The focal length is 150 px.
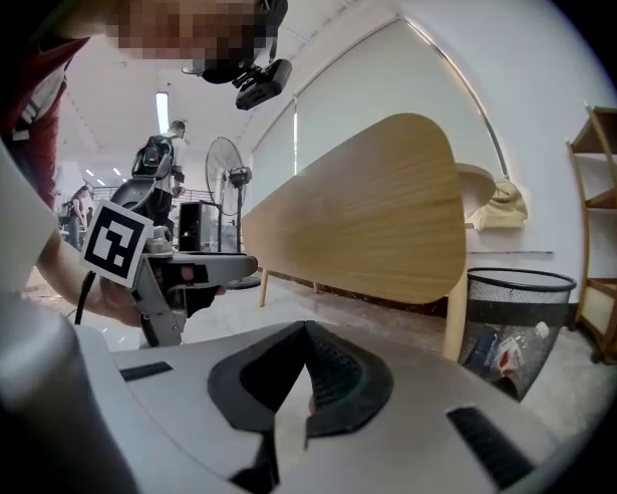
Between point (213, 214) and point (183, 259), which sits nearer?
point (183, 259)

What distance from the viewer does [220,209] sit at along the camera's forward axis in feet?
7.22

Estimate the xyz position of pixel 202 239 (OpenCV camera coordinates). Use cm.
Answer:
(-159.3, -11.2, 199.1)

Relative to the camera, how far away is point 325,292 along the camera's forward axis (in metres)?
1.07

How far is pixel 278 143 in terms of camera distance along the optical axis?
2.12 m

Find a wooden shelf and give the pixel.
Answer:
(595, 242)

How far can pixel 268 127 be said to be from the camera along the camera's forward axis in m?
2.36

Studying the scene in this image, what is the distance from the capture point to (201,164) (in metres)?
3.24

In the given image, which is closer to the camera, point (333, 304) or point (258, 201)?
point (333, 304)

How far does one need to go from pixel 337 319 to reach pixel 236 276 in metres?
0.61

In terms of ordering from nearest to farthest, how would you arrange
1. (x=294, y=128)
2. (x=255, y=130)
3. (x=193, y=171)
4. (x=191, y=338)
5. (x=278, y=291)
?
(x=191, y=338) < (x=278, y=291) < (x=294, y=128) < (x=255, y=130) < (x=193, y=171)

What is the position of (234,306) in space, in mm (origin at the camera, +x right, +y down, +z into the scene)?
(-436, 353, 806)

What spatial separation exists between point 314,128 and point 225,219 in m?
2.57

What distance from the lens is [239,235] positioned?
1.39 meters

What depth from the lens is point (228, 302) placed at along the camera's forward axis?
86.2 centimetres

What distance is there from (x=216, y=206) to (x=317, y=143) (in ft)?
5.70

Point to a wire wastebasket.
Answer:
(515,322)

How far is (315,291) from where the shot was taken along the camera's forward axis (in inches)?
42.32

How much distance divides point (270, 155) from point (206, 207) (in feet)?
4.49
